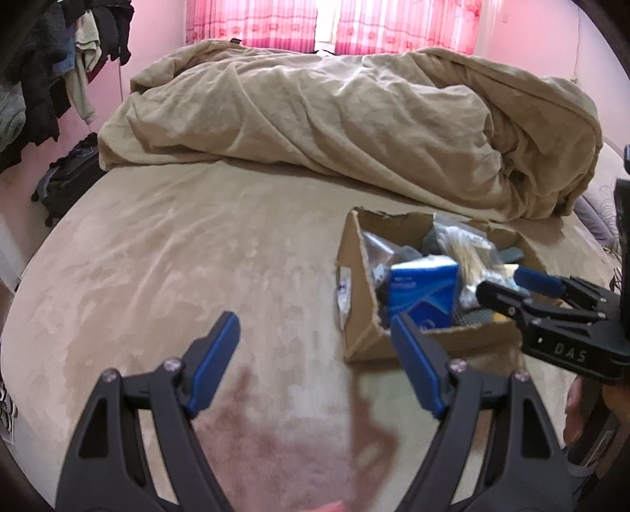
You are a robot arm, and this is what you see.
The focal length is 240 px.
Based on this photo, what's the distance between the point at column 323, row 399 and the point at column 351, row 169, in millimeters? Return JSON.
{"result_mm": 315}
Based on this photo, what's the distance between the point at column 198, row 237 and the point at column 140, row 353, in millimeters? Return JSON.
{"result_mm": 150}
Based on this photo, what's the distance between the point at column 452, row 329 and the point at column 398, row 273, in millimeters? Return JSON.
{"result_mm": 57}
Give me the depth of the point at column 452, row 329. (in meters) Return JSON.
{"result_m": 0.134}
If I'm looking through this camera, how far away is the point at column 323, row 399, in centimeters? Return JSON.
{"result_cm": 16.1}
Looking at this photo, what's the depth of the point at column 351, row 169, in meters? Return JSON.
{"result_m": 0.356}
